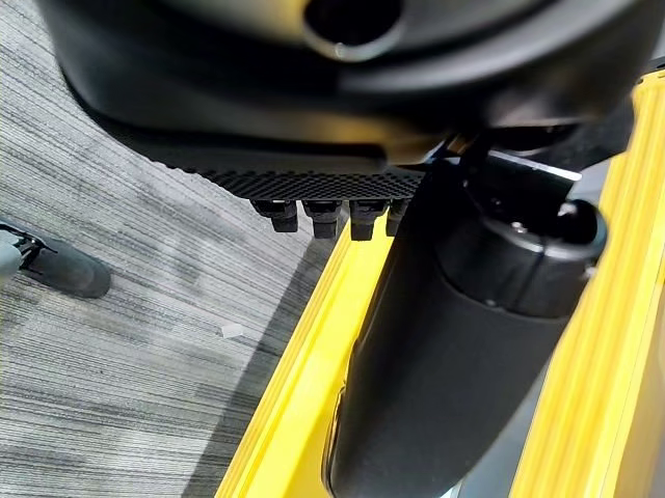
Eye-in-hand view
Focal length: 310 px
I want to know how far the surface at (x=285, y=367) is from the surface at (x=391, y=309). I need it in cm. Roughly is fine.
48 centimetres
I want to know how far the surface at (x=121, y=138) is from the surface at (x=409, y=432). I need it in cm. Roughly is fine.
10 centimetres
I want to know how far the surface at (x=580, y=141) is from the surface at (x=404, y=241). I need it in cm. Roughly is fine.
4 centimetres
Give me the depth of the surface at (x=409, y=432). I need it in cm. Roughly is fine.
8 centimetres
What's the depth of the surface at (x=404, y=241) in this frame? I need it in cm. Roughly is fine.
8 centimetres
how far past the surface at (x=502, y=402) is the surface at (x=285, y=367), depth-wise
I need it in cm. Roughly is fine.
44 centimetres
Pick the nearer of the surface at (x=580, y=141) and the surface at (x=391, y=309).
the surface at (x=580, y=141)
